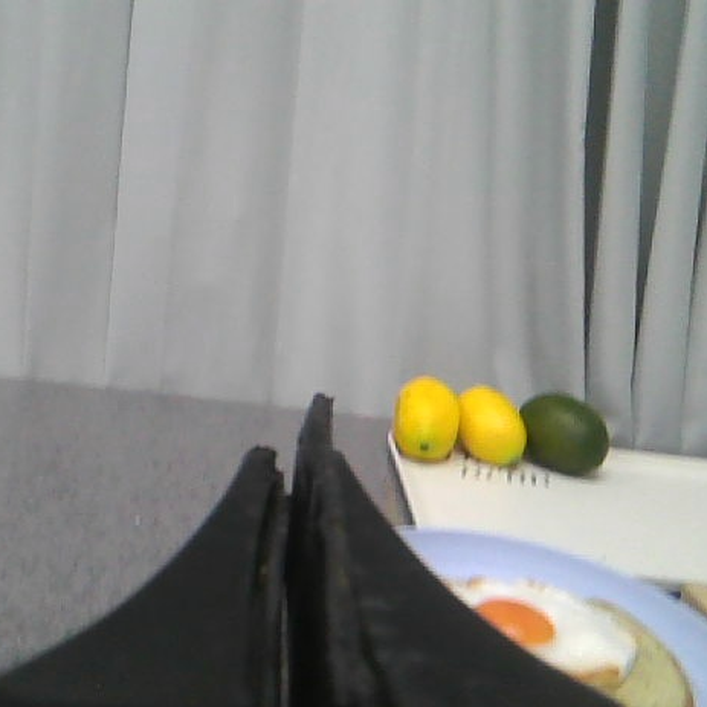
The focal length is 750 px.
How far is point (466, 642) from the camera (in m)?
0.069
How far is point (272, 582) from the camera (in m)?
0.091
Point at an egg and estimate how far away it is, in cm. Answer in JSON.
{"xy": [530, 626], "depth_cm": 35.9}
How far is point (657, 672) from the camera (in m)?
0.356
